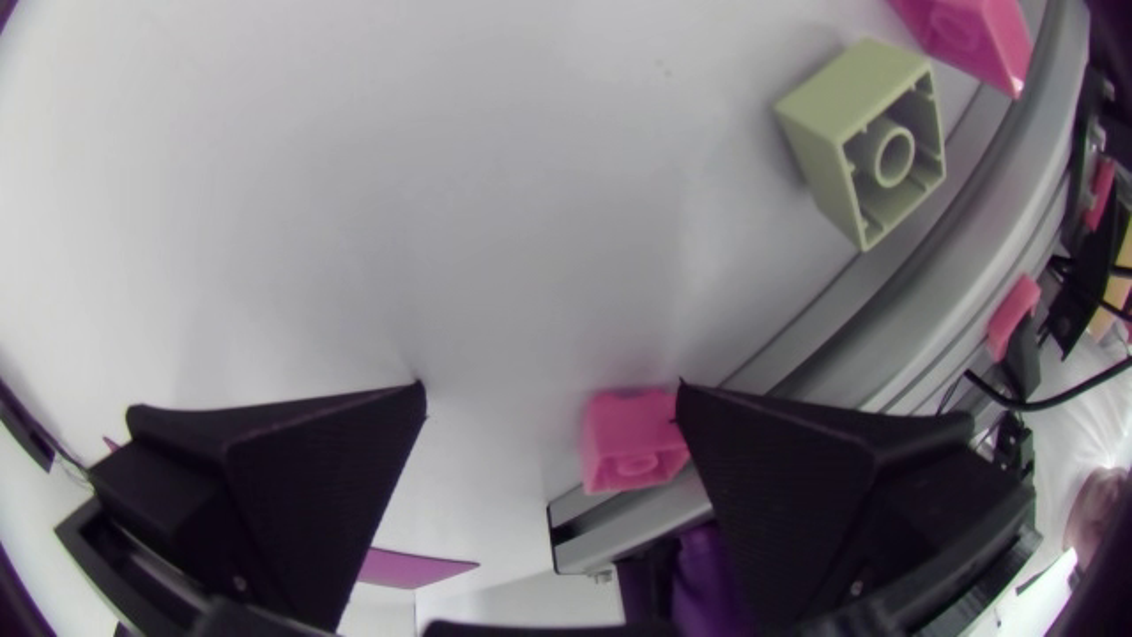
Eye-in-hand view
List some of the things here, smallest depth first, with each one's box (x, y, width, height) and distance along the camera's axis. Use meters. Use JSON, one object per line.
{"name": "pink toy block", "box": [580, 389, 110, 105], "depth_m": 0.109}
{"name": "pink toy block", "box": [357, 547, 122, 42], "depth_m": 0.293}

